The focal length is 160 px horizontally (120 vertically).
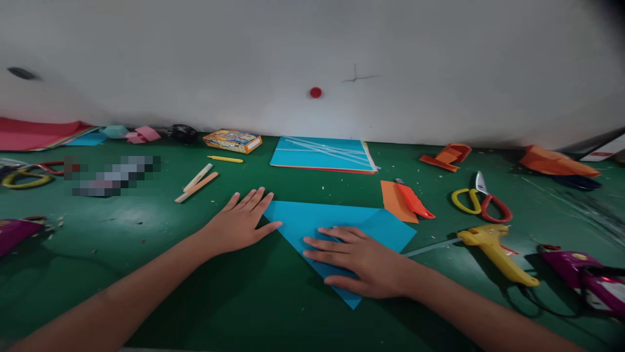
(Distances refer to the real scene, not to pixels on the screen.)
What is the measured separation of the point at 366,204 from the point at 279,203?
0.198m

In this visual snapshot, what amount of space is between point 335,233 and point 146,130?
0.688 m

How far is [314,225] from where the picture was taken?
0.309m

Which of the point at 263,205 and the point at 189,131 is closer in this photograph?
the point at 263,205

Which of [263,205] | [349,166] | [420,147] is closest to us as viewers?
[263,205]

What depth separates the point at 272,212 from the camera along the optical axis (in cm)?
32.8

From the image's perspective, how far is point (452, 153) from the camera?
1.526ft

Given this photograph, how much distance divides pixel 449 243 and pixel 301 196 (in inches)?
12.27

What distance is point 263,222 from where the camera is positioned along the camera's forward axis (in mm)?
310

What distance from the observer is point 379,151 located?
54.3 cm

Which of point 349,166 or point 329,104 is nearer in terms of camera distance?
point 349,166

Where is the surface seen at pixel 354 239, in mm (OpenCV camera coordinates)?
(79, 136, 260)

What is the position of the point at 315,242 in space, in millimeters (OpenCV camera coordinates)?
(14, 148, 270)

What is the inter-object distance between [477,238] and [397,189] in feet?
0.581

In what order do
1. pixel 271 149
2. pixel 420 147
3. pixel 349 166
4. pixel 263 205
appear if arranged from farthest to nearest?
pixel 420 147 → pixel 271 149 → pixel 349 166 → pixel 263 205

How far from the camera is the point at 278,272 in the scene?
0.818ft

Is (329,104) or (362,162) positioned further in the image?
(329,104)

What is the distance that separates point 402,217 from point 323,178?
214 millimetres

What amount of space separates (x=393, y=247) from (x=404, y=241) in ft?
0.102

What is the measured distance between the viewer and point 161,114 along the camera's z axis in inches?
22.17

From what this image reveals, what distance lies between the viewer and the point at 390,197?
0.380m

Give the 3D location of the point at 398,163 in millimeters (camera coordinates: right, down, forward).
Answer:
(285, -59, 487)

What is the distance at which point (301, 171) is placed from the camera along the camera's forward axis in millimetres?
441
